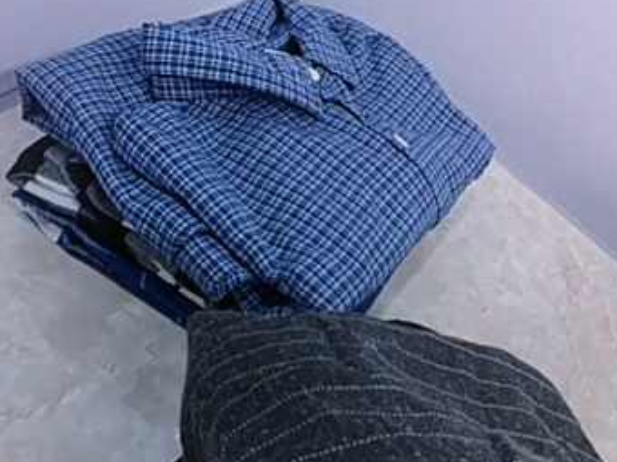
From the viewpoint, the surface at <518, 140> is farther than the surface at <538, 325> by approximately 19.6 centimeters.
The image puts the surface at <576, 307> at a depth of 51.1 centimeters.
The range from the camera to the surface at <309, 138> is 37.6 centimeters.
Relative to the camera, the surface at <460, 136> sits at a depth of 47.4 centimeters.
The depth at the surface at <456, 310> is 45.8 centimeters.
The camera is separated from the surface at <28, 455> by 28.9 centimeters.
